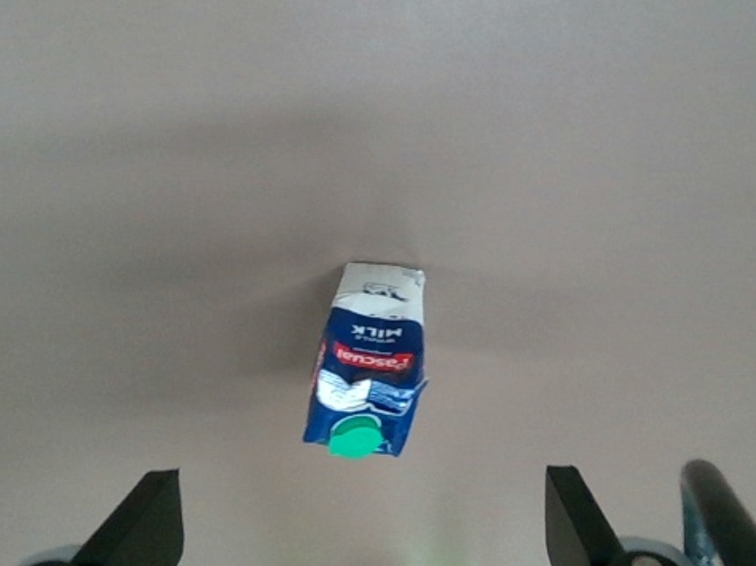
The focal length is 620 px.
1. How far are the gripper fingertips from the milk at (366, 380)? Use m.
0.227 m
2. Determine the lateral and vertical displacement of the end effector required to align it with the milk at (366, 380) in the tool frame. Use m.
0.011 m to the left, 0.046 m down
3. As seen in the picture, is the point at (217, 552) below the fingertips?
yes
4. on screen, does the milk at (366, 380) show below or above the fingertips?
above
